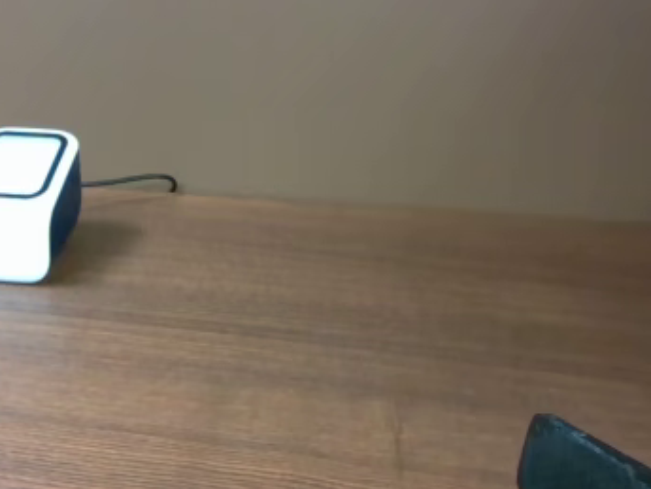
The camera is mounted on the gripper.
The spot at pixel 110,10 vs the spot at pixel 491,174, which is nearer the lens?
(A) the spot at pixel 491,174 (B) the spot at pixel 110,10
-> B
is the spot at pixel 219,82 further away than 40 cm from cam
(A) No (B) Yes
-> B
How far back is the spot at pixel 495,165 relative to the spot at pixel 127,389, as seen by the camera?
(A) 15 cm (B) 27 cm
-> B
depth from camera for the spot at pixel 278,206
(A) 123 cm (B) 62 cm (C) 31 cm
-> B
I'm checking: the spot at pixel 144,204 further than 40 cm from the camera?
(A) No (B) Yes
-> B
Determine the distance from the spot at pixel 110,10 to the spot at pixel 127,389.
(A) 58 cm (B) 36 cm
-> B
Let me check the distance from the spot at pixel 491,174 to the spot at pixel 144,204.
(A) 60 cm (B) 104 cm (C) 34 cm
-> C
